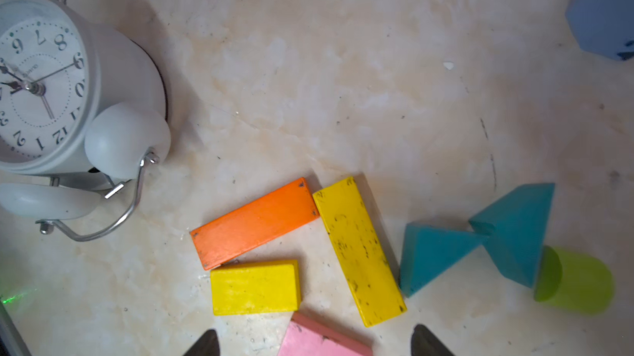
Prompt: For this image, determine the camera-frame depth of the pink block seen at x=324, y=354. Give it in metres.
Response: It's roughly 0.172 m from the lens.

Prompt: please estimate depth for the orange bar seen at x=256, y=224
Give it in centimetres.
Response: Approximately 18.0 cm.

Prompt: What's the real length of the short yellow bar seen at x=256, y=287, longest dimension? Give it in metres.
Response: Around 0.063 m, longest side.

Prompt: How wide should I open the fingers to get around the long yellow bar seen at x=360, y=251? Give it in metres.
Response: 0.029 m wide.

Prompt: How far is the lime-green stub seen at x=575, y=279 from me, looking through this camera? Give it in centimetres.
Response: Approximately 15.5 cm.

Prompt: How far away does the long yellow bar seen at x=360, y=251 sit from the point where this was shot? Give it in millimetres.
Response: 170 mm from the camera.

